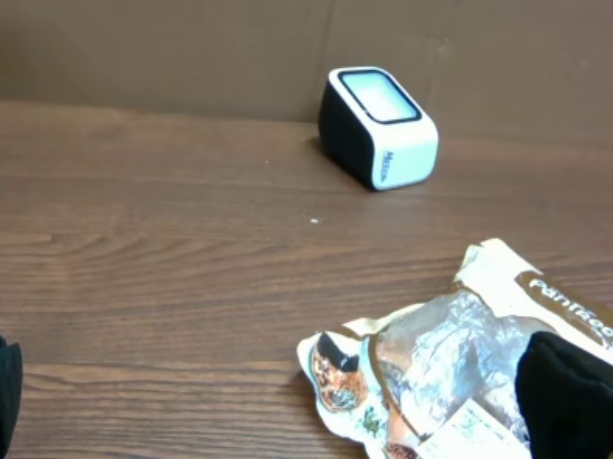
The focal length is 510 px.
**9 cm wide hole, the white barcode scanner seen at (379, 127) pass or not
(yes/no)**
no

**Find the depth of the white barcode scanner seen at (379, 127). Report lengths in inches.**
19 in

